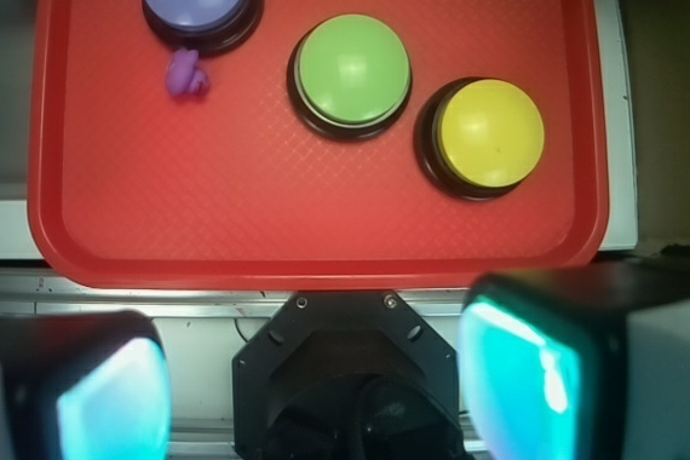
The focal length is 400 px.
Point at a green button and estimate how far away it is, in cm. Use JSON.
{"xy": [352, 69], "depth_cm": 25.4}
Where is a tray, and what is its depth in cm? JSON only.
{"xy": [251, 210], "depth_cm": 28.1}
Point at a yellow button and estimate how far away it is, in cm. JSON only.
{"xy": [493, 131], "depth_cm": 25.3}
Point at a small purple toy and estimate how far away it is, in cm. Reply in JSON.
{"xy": [187, 74], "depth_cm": 26.0}
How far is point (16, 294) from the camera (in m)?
0.273
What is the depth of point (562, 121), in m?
0.292
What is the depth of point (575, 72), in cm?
29.0
